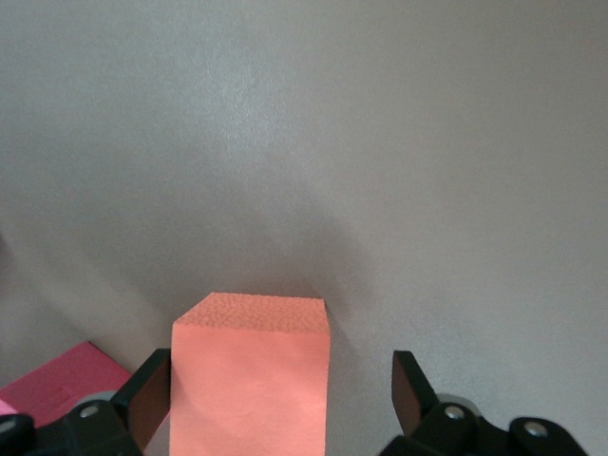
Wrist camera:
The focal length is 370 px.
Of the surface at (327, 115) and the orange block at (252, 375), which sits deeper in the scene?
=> the surface at (327, 115)
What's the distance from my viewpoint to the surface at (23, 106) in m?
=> 0.196 m
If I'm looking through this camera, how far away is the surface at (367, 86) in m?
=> 0.195 m
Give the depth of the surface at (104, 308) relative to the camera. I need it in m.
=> 0.198 m
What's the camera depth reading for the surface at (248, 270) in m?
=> 0.197 m
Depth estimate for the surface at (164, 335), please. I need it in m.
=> 0.199 m
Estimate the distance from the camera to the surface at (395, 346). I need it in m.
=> 0.198 m
